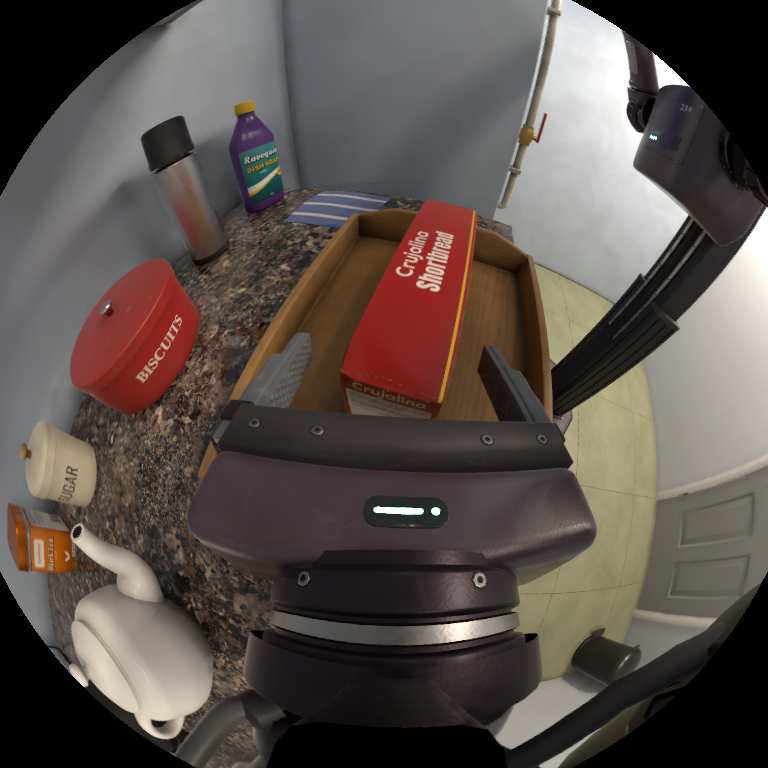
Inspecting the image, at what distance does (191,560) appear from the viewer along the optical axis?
0.157 meters

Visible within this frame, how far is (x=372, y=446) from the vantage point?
0.069 meters

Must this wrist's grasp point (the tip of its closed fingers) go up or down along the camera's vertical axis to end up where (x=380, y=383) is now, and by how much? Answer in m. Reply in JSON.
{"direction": "down", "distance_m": 0.021}

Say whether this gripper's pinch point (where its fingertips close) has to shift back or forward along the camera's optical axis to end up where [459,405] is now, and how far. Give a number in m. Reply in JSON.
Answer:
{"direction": "forward", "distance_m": 0.068}

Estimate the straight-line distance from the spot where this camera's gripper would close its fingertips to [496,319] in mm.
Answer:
181

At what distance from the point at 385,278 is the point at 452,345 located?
59 millimetres

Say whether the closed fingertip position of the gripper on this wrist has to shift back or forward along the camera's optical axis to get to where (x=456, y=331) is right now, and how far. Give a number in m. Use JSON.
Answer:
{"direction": "back", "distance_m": 0.032}

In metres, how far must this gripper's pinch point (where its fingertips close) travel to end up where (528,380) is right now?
0.160

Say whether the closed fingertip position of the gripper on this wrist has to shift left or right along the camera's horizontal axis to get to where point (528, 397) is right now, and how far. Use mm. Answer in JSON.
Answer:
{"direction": "right", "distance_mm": 62}

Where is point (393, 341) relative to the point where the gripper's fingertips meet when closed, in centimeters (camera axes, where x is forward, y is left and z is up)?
(-3.7, 0.4, 0.0)

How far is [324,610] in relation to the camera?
0.100 feet

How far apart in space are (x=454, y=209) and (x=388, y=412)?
7.90 inches

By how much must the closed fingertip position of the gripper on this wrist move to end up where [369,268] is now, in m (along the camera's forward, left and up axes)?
(0.147, 0.027, 0.128)

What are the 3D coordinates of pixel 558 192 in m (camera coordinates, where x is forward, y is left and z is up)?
(1.199, -1.275, 1.400)

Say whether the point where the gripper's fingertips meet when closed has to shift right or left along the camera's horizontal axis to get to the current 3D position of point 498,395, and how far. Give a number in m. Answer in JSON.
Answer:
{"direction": "right", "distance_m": 0.054}

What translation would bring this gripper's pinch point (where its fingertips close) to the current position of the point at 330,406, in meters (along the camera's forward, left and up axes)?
(0.063, 0.056, -0.041)

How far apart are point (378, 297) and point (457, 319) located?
46mm

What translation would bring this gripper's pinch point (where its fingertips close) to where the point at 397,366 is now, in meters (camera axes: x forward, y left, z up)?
(-0.043, 0.002, -0.013)

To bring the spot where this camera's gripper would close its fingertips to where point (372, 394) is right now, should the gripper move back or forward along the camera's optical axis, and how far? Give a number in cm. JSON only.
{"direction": "back", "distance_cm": 3.9}

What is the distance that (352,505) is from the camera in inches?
2.08
